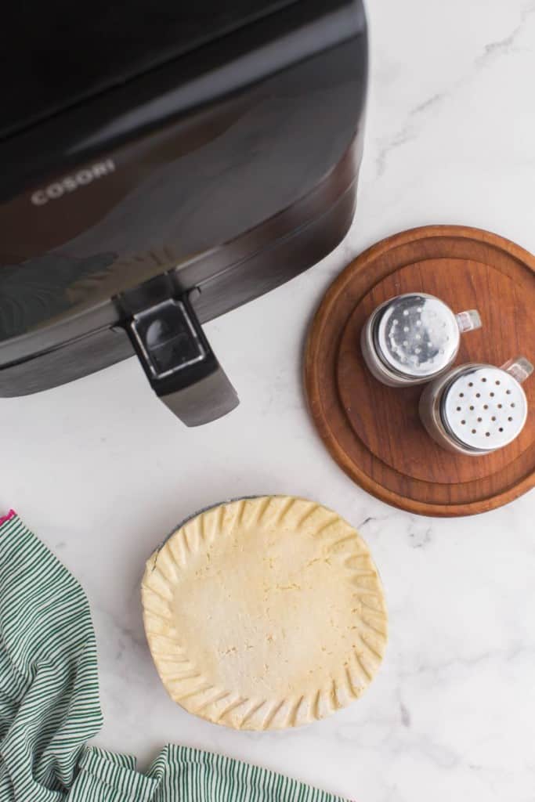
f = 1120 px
[INFO] the uncooked pot pie @ (265, 613) depth estimate: 725 mm
[INFO] the shaker with small holes @ (413, 339) rearward offset from the air fryer latch @ (181, 361): 136 mm
[INFO] direct distance the shaker with small holes @ (413, 339)–the air fryer latch @ (181, 361): 189 mm
[INFO] camera range to point (521, 269): 726 mm
[INFO] camera-to-point (265, 395) distance: 753 mm
[INFO] line length point (437, 37) to the uncooked pot pie @ (265, 613): 395 mm
[INFO] Euclidean distance point (521, 269) to point (433, 170): 88 mm
[INFO] lens-to-point (433, 170) distance: 738 mm
